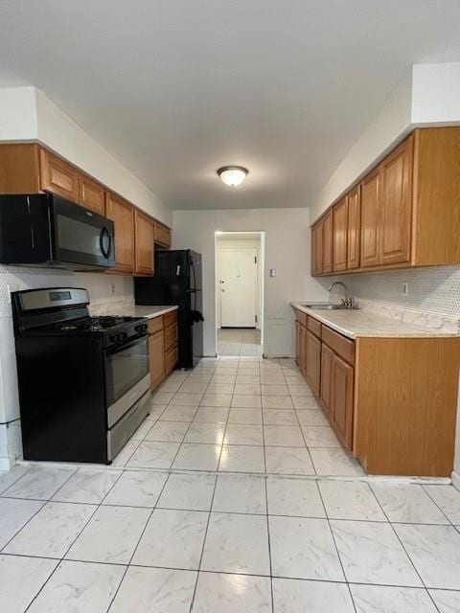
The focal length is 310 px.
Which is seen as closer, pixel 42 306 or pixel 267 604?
pixel 267 604

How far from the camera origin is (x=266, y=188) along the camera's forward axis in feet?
12.1

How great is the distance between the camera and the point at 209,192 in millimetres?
3869

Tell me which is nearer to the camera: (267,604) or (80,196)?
(267,604)

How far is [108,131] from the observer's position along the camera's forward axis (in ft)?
7.58

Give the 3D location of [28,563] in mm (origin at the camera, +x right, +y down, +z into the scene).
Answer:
(-858, 1094, 1336)

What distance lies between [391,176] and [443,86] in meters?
0.49

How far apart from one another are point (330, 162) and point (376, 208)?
0.92m

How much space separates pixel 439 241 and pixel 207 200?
10.1 feet

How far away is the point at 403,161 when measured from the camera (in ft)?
6.10

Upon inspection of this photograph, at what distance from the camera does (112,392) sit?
2076 millimetres

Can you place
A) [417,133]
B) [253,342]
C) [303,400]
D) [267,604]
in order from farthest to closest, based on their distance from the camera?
[253,342] → [303,400] → [417,133] → [267,604]

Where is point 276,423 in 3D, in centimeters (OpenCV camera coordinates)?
(39, 98, 262)

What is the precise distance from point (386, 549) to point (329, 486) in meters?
0.45

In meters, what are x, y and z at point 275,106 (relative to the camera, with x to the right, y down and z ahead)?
(0.29, -1.28, 2.01)

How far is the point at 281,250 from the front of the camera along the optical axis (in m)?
4.76

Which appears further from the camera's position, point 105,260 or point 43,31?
point 105,260

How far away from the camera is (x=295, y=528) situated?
4.97 ft

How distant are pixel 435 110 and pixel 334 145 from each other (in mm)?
971

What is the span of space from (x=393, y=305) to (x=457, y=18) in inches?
70.5

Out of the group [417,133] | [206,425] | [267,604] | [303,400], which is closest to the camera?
[267,604]

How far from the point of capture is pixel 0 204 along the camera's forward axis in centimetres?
186

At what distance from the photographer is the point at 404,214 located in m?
1.84
